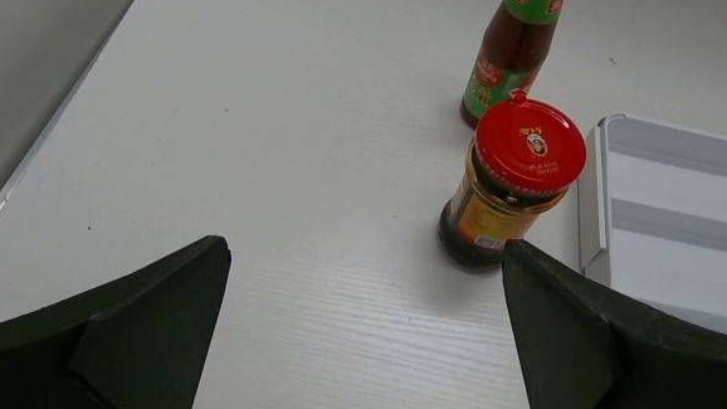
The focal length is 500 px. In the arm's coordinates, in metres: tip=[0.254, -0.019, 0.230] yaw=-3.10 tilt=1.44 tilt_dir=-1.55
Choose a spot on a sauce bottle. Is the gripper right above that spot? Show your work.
Sauce bottle: pixel (517, 40)
Where the gripper would land: (334, 386)
Offset right in the picture ≈ 0.119 m
Offset up in the picture ≈ 0.225 m
Picture right, in the arm's axes = (cos(yaw), sin(yaw)) = (cos(-3.10), sin(-3.10)) = (-0.999, -0.042)
Picture up, in the arm's axes = (-sin(yaw), cos(yaw)) = (0.042, -0.999)
Move = offset right · picture right + offset up · picture up = 0.119 · (-0.999, -0.042) + 0.225 · (0.042, -0.999) = (-0.109, -0.230) m
Target = tip + move = (0.254, -0.019) + (-0.109, -0.230) = (0.145, -0.249) m
Distance to move = √((-0.109)² + (-0.230)²) = 0.255 m
Lined up (within 0.02 m)? 0.255 ≥ 0.02, so no
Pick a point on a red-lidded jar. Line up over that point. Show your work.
Red-lidded jar: pixel (525, 156)
Where the gripper would land: (334, 386)
Offset right in the picture ≈ 0.097 m
Offset up in the picture ≈ 0.101 m
Picture right, in the arm's axes = (cos(yaw), sin(yaw)) = (cos(-3.10), sin(-3.10)) = (-0.999, -0.042)
Picture up, in the arm's axes = (-sin(yaw), cos(yaw)) = (0.042, -0.999)
Move = offset right · picture right + offset up · picture up = 0.097 · (-0.999, -0.042) + 0.101 · (0.042, -0.999) = (-0.093, -0.105) m
Target = tip + move = (0.254, -0.019) + (-0.093, -0.105) = (0.161, -0.124) m
Distance to move = √((-0.093)² + (-0.105)²) = 0.140 m
Lined up to begin with (within 0.02 m)? 0.140 ≥ 0.02, so no
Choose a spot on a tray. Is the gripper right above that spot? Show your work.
Tray: pixel (684, 208)
Where the gripper would land: (334, 386)
Offset right in the picture ≈ 0.295 m
Offset up in the picture ≈ 0.149 m
Picture right, in the arm's axes = (cos(yaw), sin(yaw)) = (cos(-3.10), sin(-3.10)) = (-0.999, -0.042)
Picture up, in the arm's axes = (-sin(yaw), cos(yaw)) = (0.042, -0.999)
Move = offset right · picture right + offset up · picture up = 0.295 · (-0.999, -0.042) + 0.149 · (0.042, -0.999) = (-0.288, -0.161) m
Target = tip + move = (0.254, -0.019) + (-0.288, -0.161) = (-0.034, -0.180) m
Distance to move = √((-0.288)² + (-0.161)²) = 0.330 m
Lined up (within 0.02 m)? 0.330 ≥ 0.02, so no
